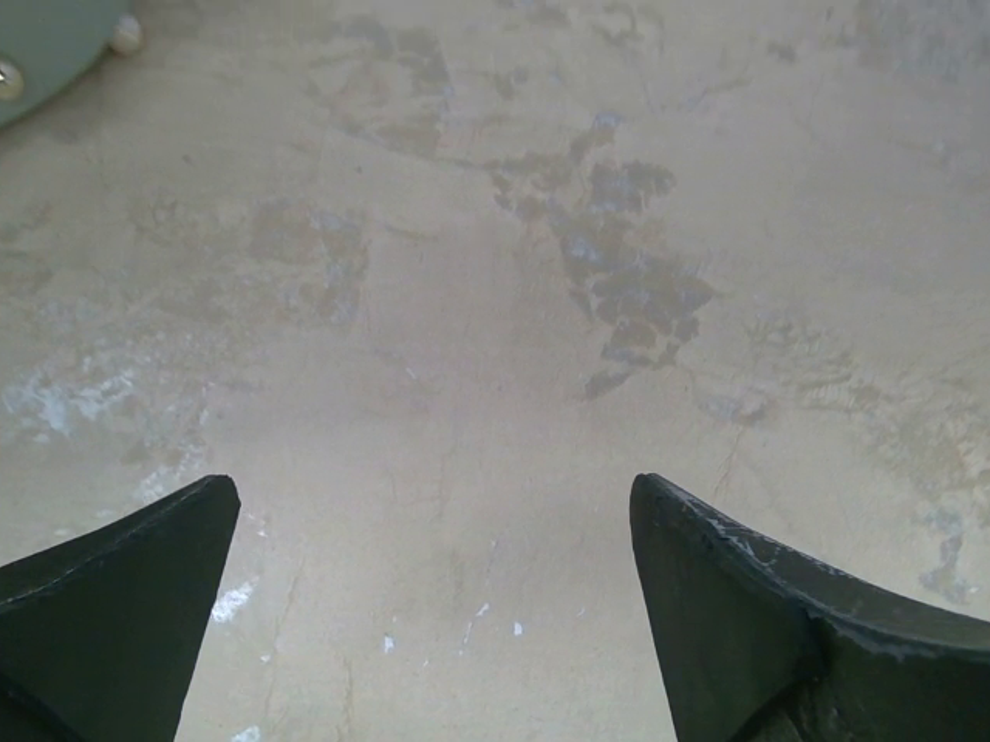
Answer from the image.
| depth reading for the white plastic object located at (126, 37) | 41.1 cm |
